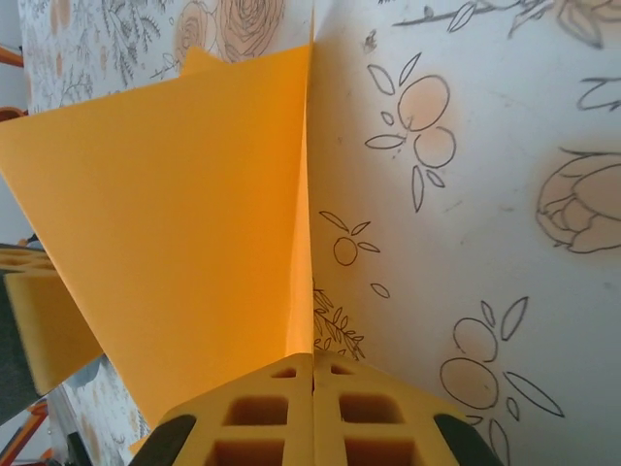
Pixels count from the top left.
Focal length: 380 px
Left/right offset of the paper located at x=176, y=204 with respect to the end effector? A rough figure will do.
Measured left/right from the fingertips, the paper located at x=176, y=204 sits 4 cm left.

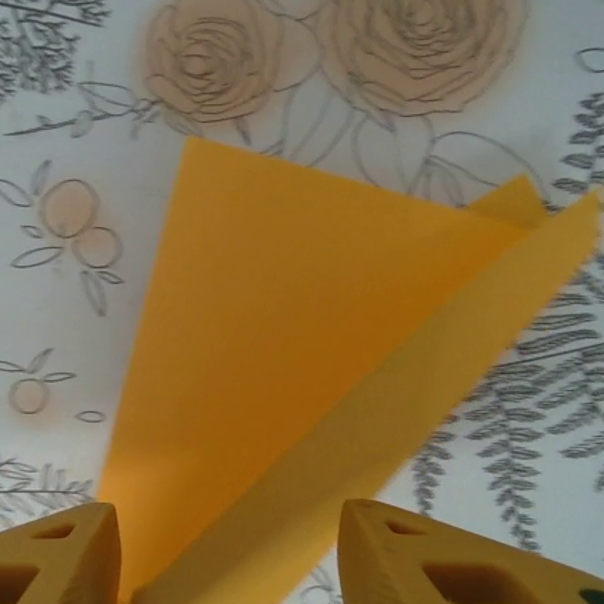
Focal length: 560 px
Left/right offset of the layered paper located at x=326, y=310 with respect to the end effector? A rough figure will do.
Measured left/right from the fingertips, the layered paper located at x=326, y=310 sits 2 cm right.

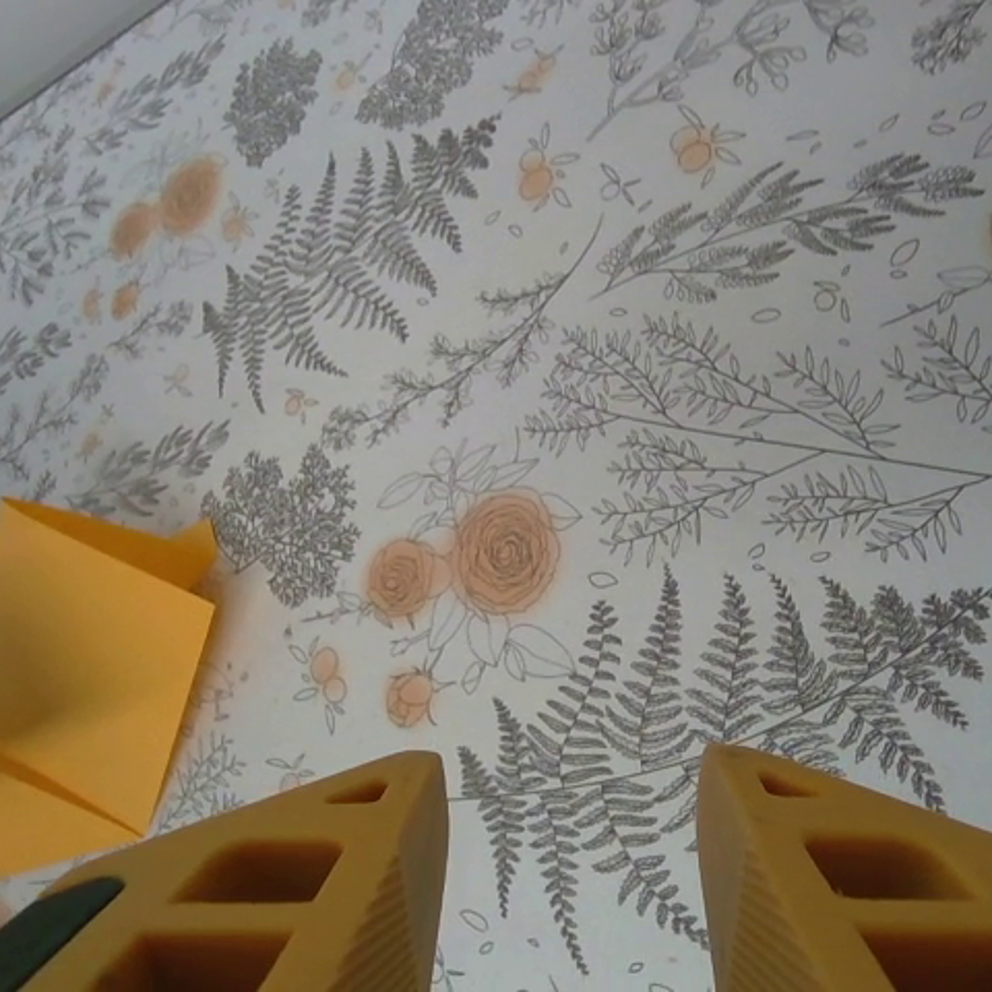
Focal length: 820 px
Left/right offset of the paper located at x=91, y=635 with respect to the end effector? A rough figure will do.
Measured left/right from the fingertips, the paper sits 18 cm left.

